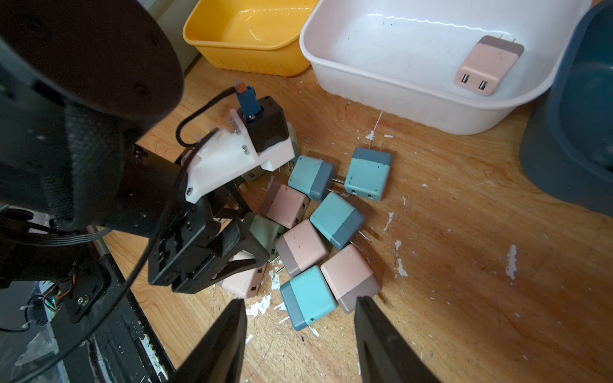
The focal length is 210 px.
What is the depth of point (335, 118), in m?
0.294
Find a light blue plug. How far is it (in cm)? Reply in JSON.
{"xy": [310, 296], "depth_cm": 20.4}
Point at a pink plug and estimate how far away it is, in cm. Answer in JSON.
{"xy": [348, 278], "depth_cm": 19.9}
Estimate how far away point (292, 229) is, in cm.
23.4
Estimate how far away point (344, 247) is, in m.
0.213
